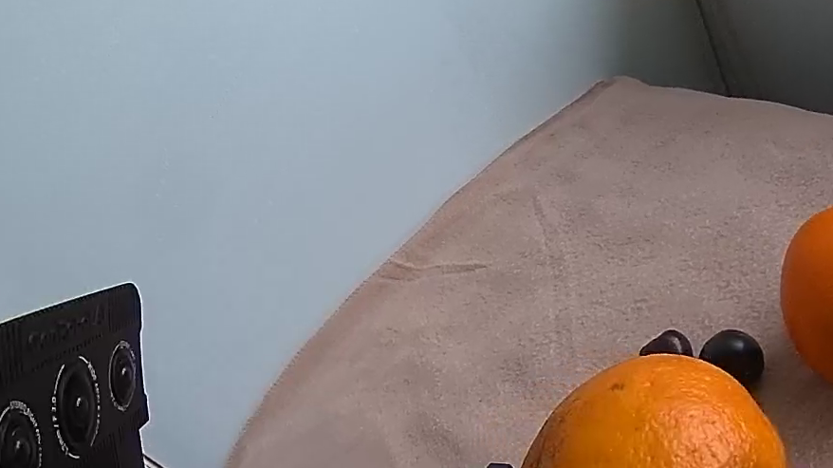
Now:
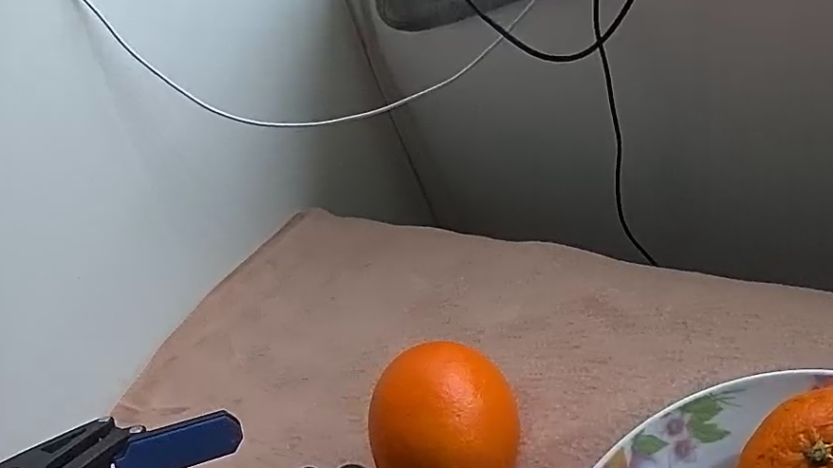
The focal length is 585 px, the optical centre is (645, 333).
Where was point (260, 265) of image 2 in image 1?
[566, 128]
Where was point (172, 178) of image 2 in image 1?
[470, 32]
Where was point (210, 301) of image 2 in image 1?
[506, 161]
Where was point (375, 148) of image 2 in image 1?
[678, 25]
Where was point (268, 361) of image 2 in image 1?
[594, 221]
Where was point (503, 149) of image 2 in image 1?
[828, 37]
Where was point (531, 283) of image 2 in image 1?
out of view
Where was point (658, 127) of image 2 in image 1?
out of view
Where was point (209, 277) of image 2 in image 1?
[506, 137]
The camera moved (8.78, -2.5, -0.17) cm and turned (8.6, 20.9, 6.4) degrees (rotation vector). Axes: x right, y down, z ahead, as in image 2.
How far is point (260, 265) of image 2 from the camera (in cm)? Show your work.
Same point in image 1: (566, 128)
Lens distortion: too large to triangulate
Estimated depth ~ 40.9 cm
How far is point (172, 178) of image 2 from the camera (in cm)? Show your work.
Same point in image 1: (470, 32)
Lens distortion: too large to triangulate
Estimated depth ~ 33.2 cm
